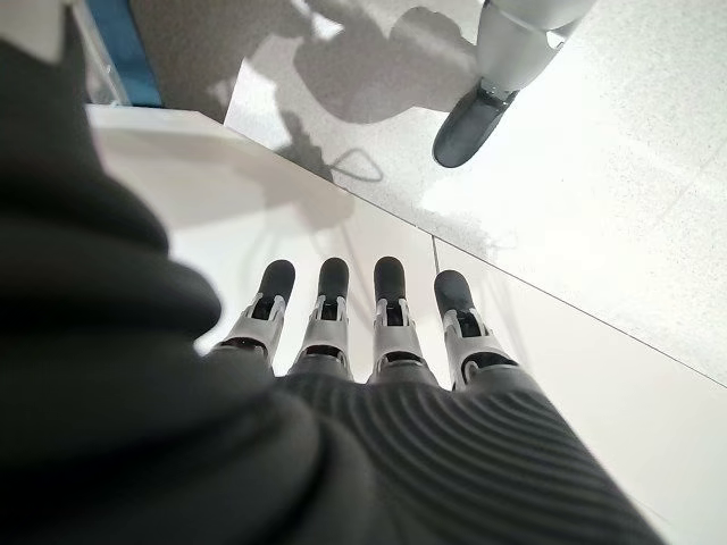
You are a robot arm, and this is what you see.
> At what distance from the camera does the spot at pixel 609,189 appear in centimetres?
48.5
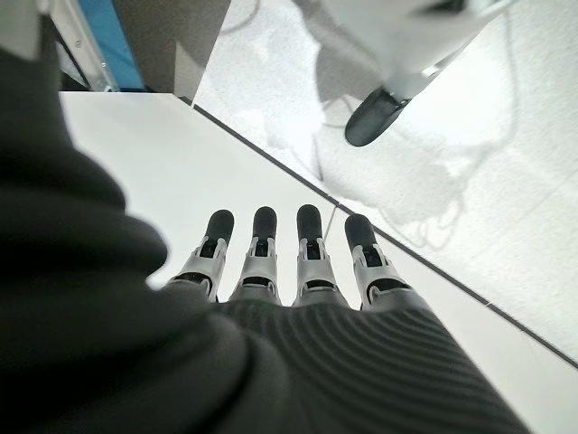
> At what distance from the camera does the spot at pixel 522,22 appear in centimetres?
38.0
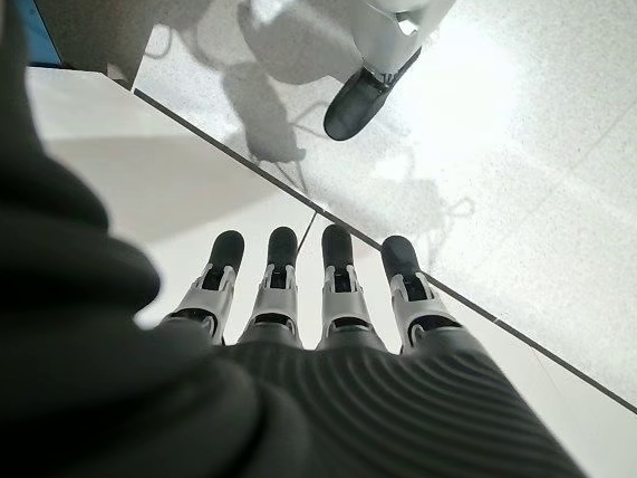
> At what distance from the camera does the spot at pixel 156,38 appear in centimetres?
52.3
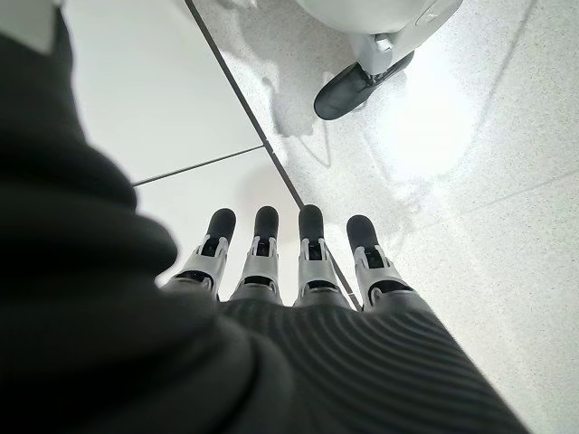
> At what distance from the camera does the spot at pixel 500,386 appear in centimetres?
56.7
